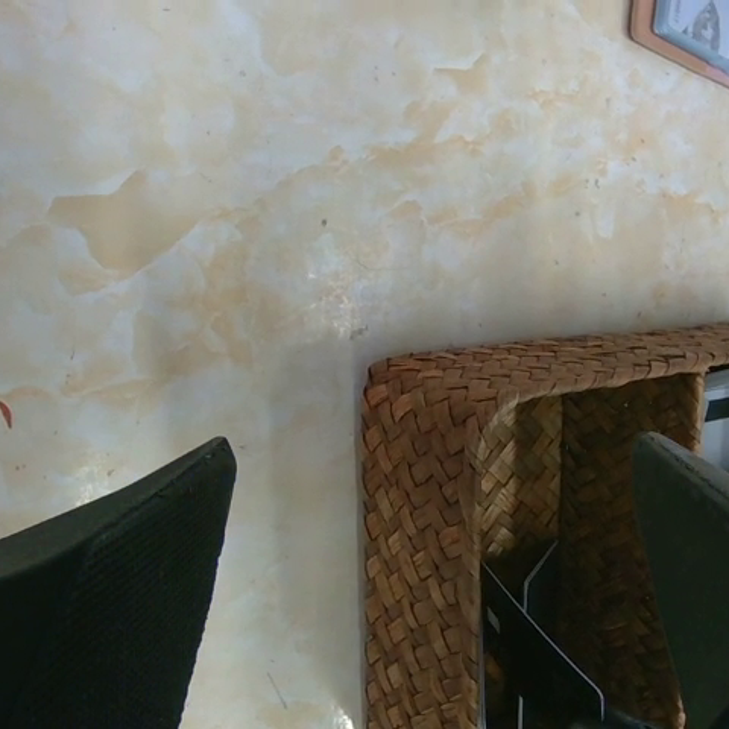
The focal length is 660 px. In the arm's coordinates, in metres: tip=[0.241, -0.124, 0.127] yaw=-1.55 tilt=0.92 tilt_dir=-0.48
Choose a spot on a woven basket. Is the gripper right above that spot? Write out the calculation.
Woven basket: at (459, 467)
Spot straight below the gripper: (274, 391)
Offset right in the picture ≈ 0.038 m
Offset up in the picture ≈ -0.019 m
Picture right, in the arm's axes = (cos(yaw), sin(yaw)) = (cos(-1.55), sin(-1.55)) = (0.021, -1.000)
Picture up, in the arm's axes = (-sin(yaw), cos(yaw)) = (1.000, 0.021)
Move = offset right × picture right + offset up × picture up = 0.038 × (0.021, -1.000) + (-0.019) × (1.000, 0.021) = (-0.018, -0.038) m
Goal = tip + move = (0.241, -0.124) + (-0.018, -0.038) = (0.223, -0.162) m
Distance to move = √((-0.018)² + (-0.038)²) = 0.042 m
Lined up (within 0.02 m)? 0.042 ≥ 0.02, so no
